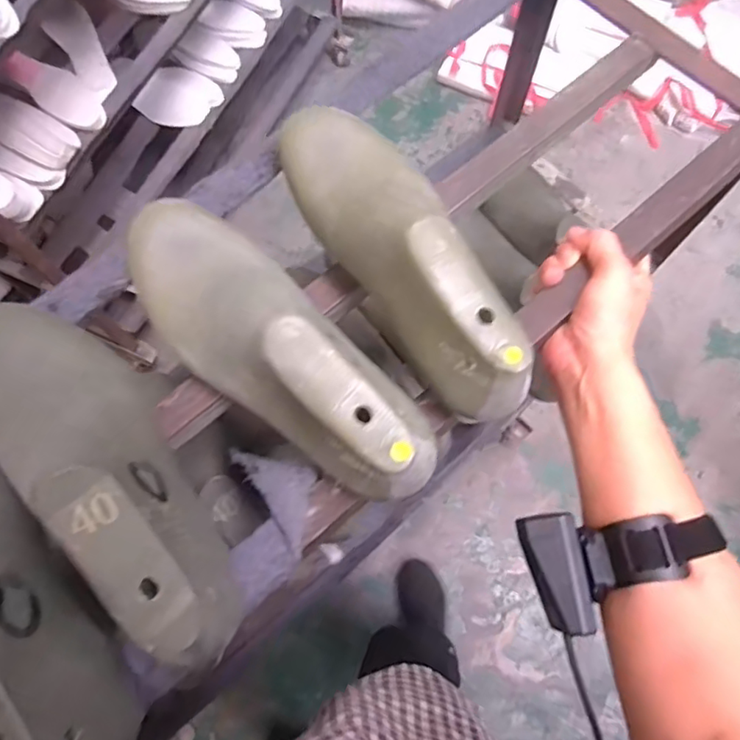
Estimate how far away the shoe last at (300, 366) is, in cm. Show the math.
Edge pixels: (135, 218), (411, 495)
Actual size ≈ 22.6 cm
Apparent size = √((411 - 135)² + (495 - 218)²) = 391 px
Focal length ≈ 570 px
Depth = focal length × actual size / apparent size = 570 × 22.6 / 391 = 32.9 cm
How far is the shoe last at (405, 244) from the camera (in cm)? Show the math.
Edge pixels: (301, 109), (518, 408)
Actual size ≈ 22.9 cm
Apparent size = √((518 - 301)² + (408 - 109)²) = 369 px
Depth = focal length × actual size / apparent size = 570 × 22.9 / 369 = 35.4 cm
